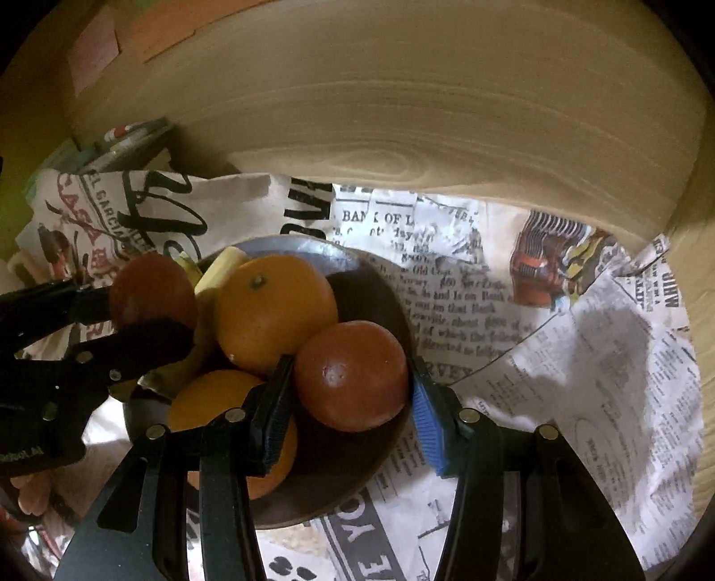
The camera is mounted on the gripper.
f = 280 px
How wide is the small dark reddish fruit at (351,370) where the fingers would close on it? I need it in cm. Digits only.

4.3

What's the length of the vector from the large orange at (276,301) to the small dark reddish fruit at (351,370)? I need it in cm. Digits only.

4.8

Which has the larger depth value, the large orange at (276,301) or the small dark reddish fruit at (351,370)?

large orange

